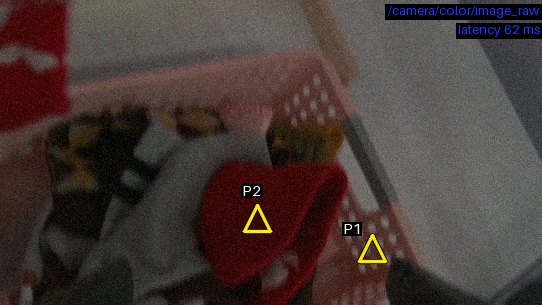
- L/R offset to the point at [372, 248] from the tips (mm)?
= right 96
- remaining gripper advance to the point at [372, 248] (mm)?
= 136
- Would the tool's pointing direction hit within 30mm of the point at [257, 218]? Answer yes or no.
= no
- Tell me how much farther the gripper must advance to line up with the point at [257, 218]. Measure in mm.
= 77
